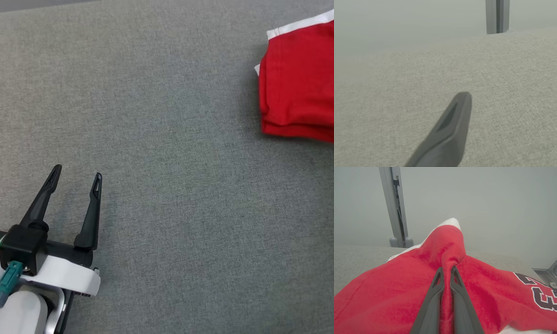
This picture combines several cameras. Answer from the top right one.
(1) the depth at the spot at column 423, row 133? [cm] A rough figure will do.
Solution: The depth is 19 cm.
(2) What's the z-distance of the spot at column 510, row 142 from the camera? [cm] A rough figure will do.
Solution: Maybe 17 cm.
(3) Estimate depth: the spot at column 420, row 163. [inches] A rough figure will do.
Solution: Maybe 3 in.
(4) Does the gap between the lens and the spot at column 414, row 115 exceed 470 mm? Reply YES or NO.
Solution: NO.
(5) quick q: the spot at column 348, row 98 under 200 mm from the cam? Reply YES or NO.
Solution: NO.
